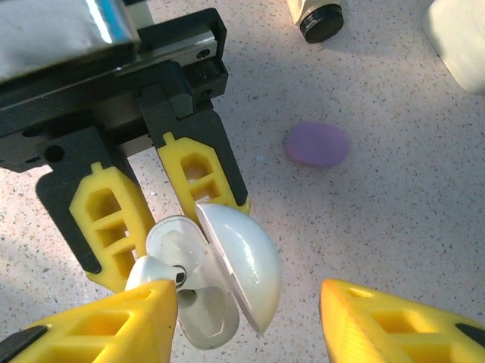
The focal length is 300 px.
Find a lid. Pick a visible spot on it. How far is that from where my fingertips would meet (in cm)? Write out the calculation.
Where the fingertips would meet: pixel (248, 294), depth ≈ 9.3 cm
Lid: pixel (323, 22), depth ≈ 28.8 cm
Forward = object depth − fingertip depth = 28.8 − 9.3 = 19.5 cm
Right of the fingertips ≈ 7.7 cm
Down from the fingertips ≈ -19.4 cm
Straight-line distance = √(forward² + right² + down²) = √(19.5² + 7.7² + (-19.4)²) = 28.6 cm
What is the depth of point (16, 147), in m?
0.10
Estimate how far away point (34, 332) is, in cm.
6.1
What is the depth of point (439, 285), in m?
0.30
